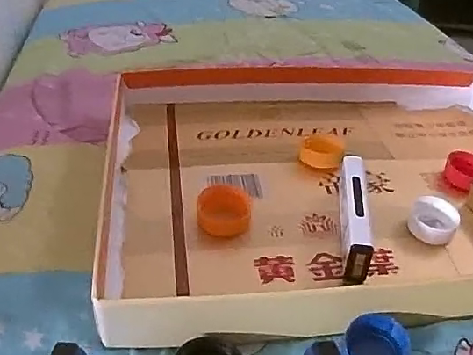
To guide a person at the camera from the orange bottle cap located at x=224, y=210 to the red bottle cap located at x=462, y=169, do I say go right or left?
Right.
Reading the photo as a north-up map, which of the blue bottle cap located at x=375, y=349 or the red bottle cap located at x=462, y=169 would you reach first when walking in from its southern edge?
The blue bottle cap.
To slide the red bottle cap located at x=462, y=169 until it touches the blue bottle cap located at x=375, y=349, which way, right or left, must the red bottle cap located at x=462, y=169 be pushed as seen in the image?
Left.
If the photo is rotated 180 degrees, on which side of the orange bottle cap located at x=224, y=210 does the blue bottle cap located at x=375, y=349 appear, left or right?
Left.
